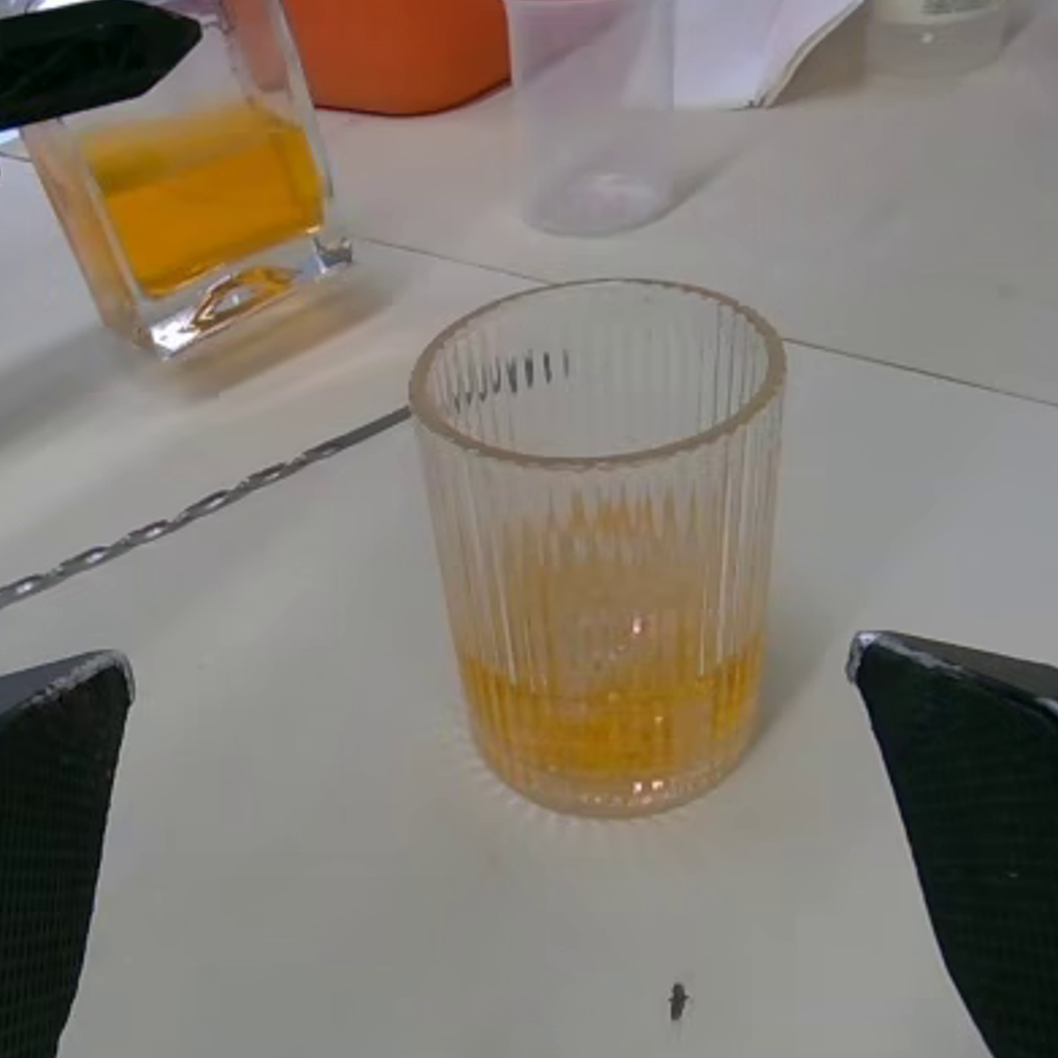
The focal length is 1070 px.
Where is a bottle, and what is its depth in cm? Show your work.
Location: (937, 20)
Edges: (869, 17), (1005, 17)
Apparent size = 1005 - 869 = 136 px
Real size ≈ 6.1 cm
Depth = focal length × real size / apparent size = 1070 × 6.1 / 136 = 48.0 cm
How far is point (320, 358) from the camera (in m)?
0.402
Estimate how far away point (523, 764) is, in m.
0.225
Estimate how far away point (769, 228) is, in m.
0.422
